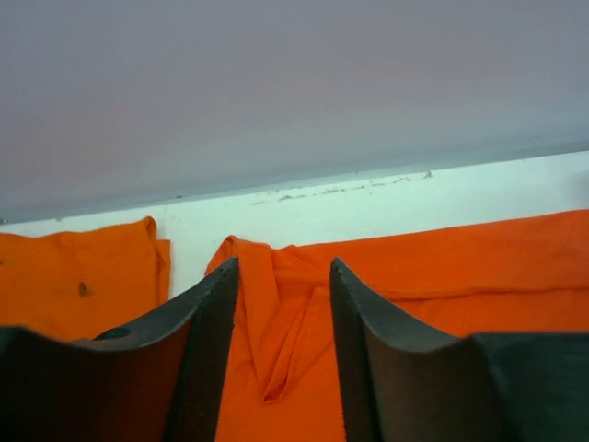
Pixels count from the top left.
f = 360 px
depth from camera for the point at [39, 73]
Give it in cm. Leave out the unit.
35.1

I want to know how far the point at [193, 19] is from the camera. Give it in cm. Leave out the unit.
33.6

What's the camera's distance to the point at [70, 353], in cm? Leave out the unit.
4.2

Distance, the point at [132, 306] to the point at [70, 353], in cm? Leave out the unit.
43.2

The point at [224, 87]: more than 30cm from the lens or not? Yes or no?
yes

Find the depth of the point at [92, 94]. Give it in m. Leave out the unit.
0.381

